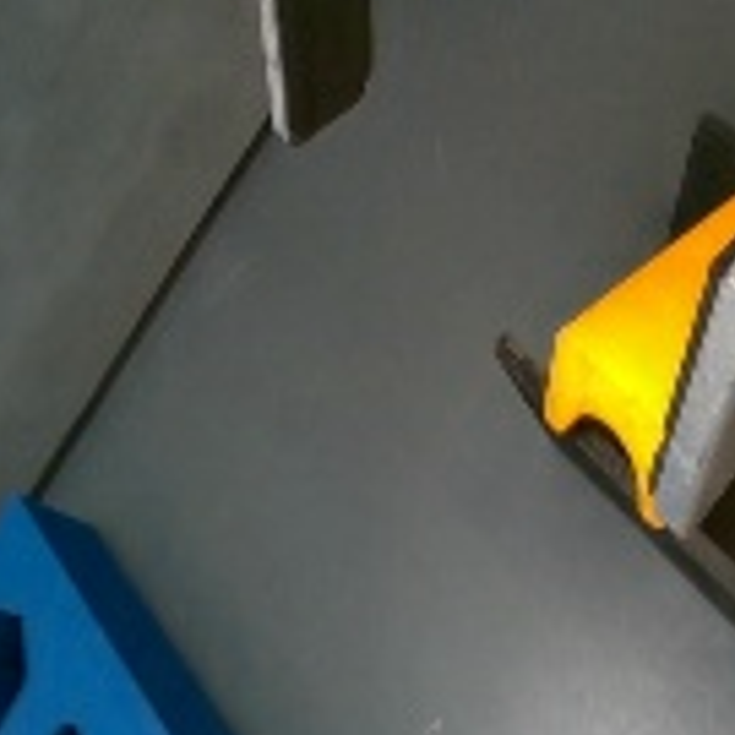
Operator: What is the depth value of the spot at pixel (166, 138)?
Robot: Maybe 44.7 cm.
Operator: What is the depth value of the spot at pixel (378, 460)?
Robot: Maybe 37.8 cm.
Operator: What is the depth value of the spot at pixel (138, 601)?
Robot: Maybe 41.2 cm.
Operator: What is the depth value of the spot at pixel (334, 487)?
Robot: Maybe 38.4 cm.
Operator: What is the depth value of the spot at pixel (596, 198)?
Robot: Maybe 36.4 cm.
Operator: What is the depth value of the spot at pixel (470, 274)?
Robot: Maybe 38.2 cm.
